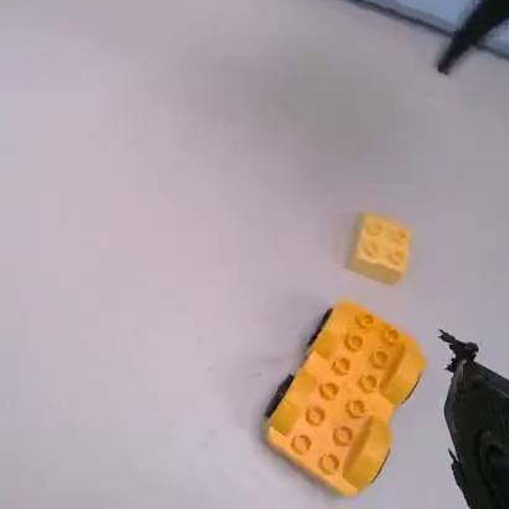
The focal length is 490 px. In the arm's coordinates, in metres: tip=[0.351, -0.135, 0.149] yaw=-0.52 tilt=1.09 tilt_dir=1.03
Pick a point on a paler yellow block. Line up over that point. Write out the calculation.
Paler yellow block: at (381, 248)
Going straight down, the gripper lands at: (198, 500)
Offset right in the picture: about 0.117 m
Offset up in the picture: about 0.140 m
Picture right, in the arm's axes = (cos(yaw), sin(yaw)) = (cos(-0.52), sin(-0.52)) = (0.868, -0.497)
Picture up, in the arm's axes = (-sin(yaw), cos(yaw)) = (0.497, 0.868)
Move = offset right * picture right + offset up * picture up = 0.117 * (0.868, -0.497) + 0.140 * (0.497, 0.868) = (0.171, 0.063) m
New position = tip + move = (0.351, -0.135) + (0.171, 0.063) = (0.522, -0.072) m
Distance to move = sqrt(0.171^2 + 0.063^2) = 0.182 m
Lined up before moving (within 0.02 m)? 0.182 >= 0.02, so no
